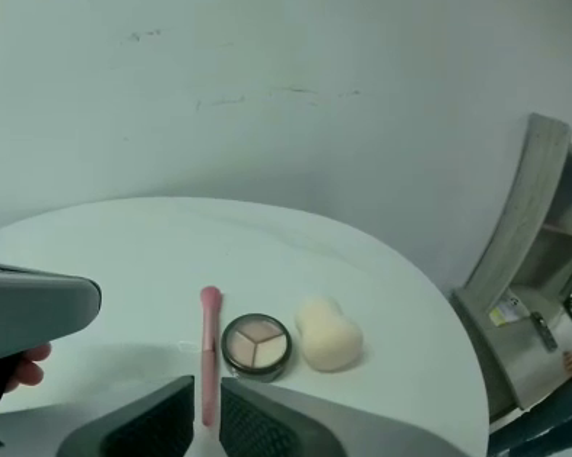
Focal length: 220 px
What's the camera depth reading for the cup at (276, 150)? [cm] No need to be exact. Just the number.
not in view
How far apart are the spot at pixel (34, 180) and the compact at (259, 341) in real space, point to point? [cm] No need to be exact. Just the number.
66
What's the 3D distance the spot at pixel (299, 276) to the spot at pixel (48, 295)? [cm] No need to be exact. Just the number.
21
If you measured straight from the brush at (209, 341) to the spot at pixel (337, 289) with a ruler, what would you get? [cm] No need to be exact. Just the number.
13
